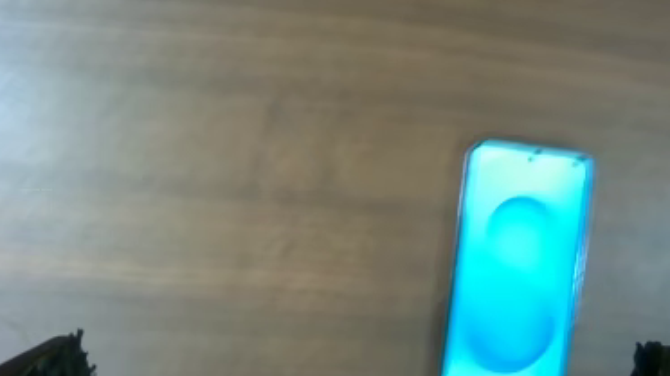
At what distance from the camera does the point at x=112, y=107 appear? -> Around 11.4 inches.
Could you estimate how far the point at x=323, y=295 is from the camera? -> That's 12.0 inches.
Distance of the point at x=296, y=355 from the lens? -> I'd estimate 12.0 inches.
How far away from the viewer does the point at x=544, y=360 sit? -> The camera is 12.3 inches from the point at x=544, y=360.
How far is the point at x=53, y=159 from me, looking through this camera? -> I'd estimate 11.4 inches.
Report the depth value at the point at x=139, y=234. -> I'd estimate 11.6 inches.
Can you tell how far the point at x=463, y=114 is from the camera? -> About 12.2 inches.
